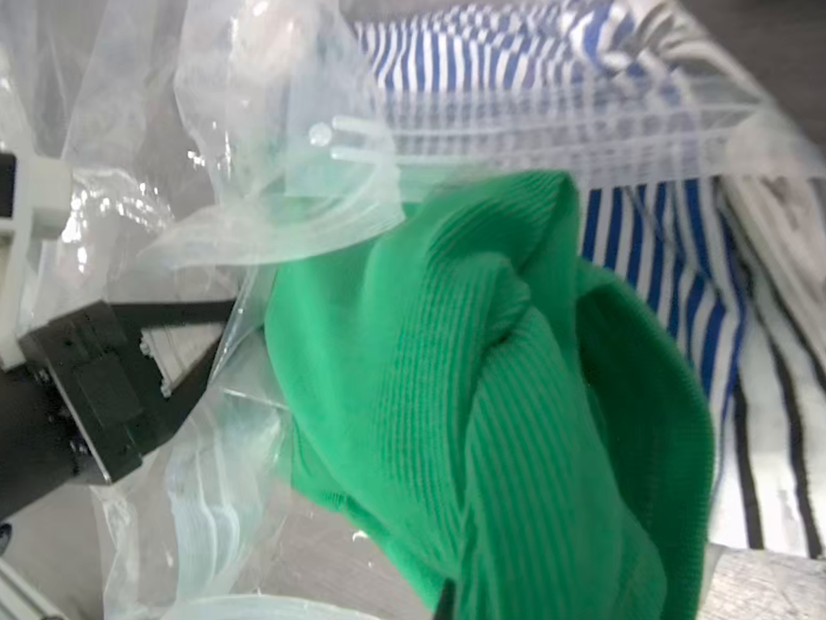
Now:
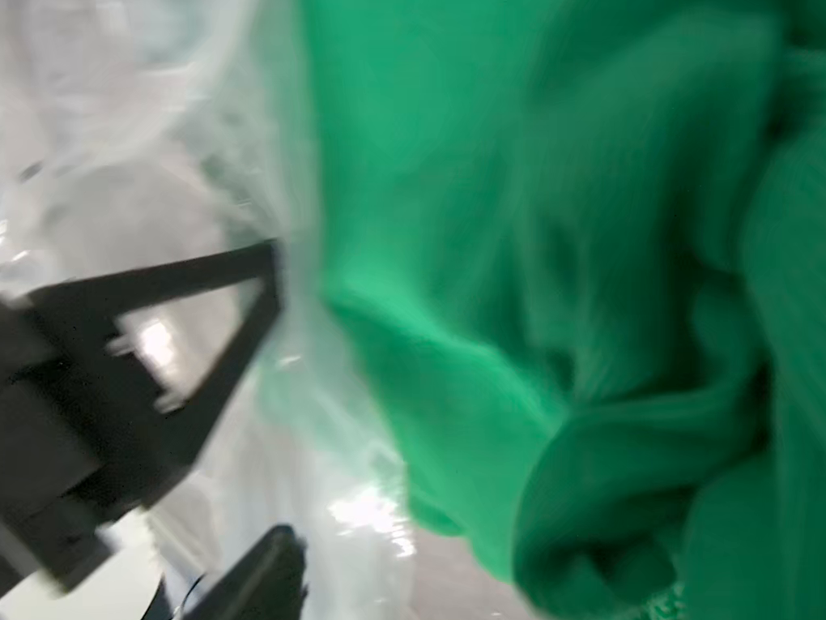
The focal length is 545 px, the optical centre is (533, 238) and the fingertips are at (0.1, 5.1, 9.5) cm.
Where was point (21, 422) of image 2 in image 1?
[109, 375]
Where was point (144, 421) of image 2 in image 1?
[158, 397]
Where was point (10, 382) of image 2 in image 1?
[105, 351]
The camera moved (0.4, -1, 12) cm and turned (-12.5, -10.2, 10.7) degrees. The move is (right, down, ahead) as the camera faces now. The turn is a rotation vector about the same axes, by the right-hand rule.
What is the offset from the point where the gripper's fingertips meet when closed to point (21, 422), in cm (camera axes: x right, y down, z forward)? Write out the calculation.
In image 1: (109, 375)
Lens distortion: small
With the camera's turn undone = (109, 375) rotated by (12.5, 10.2, -10.7) degrees = (276, 303)
Shift in x = 276 − 21 = 255 px
Pixels from centre = 276 − 533 = -257 px
Depth = (focal length × move right − pixels from centre × move ahead) ÷ shift = (545 × 0.4 − (-257) × 12) ÷ 255 = (218 − (-3084)) ÷ 255 = 3302 ÷ 255 = 12.9 cm
Right of the camera ≈ -12.1 cm
Down from the camera ≈ 4.1 cm
From the fingertips = (right, down, depth) − fingertips = (-12.1, 4.1, 12.9) − (0.1, 5.1, 9.5) = (-12.2, -1.0, 3.4) cm
Between the fingers? no
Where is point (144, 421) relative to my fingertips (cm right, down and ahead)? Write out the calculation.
In image 1: (158, 397)
Lens distortion: small
With the camera's turn undone = (158, 397) rotated by (12.5, 10.2, -10.7) degrees = (319, 315)
Shift in x = 319 − 144 = 175 px
Pixels from centre = 319 − 533 = -214 px
Depth = (focal length × move right − pixels from centre × move ahead) ÷ shift = (545 × 0.4 − (-214) × 12) ÷ 175 = (218 − (-2568)) ÷ 175 = 2786 ÷ 175 = 15.9 cm
Right of the camera ≈ -11.3 cm
Down from the camera ≈ 5.0 cm
From the fingertips = (right, down, depth) − fingertips = (-11.3, 5.0, 15.9) − (0.1, 5.1, 9.5) = (-11.4, -0.1, 6.4) cm
Between the fingers? no
